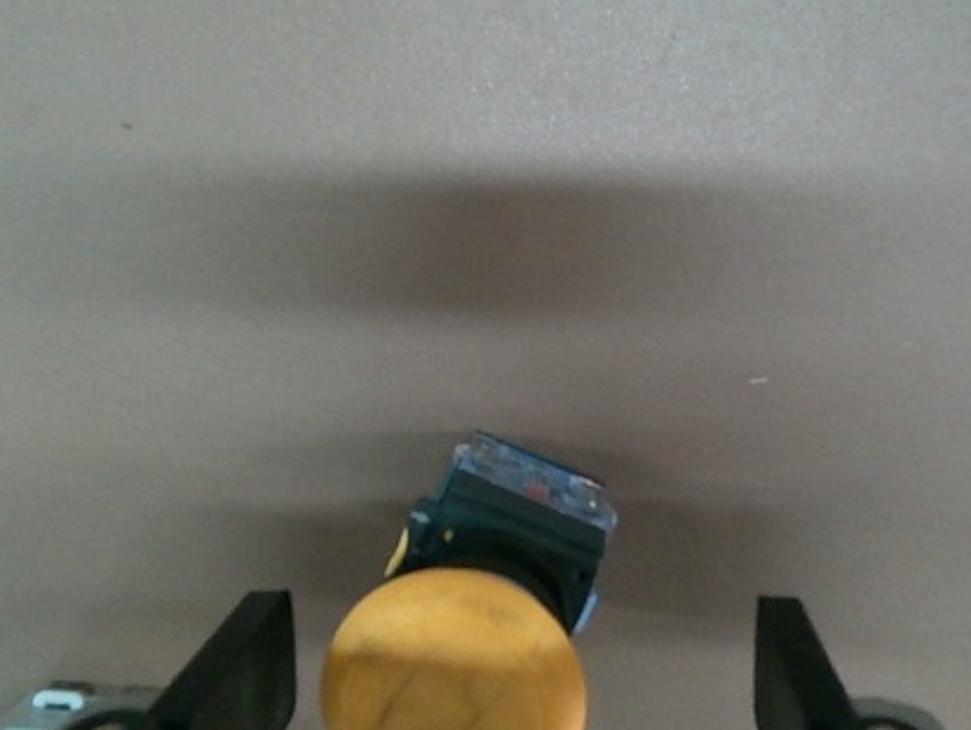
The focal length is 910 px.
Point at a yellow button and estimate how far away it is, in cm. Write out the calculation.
Position in the image: (453, 688)
Endpoints: (322, 699), (585, 699)
Size in the image = 585 - 322 = 263 px
Real size ≈ 3.8 cm
Distance = focal length · real size / size in the image = 910 · 3.8 / 263 = 13.1 cm
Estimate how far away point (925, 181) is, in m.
0.20
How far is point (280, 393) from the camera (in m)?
0.20
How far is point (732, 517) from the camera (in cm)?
20.8
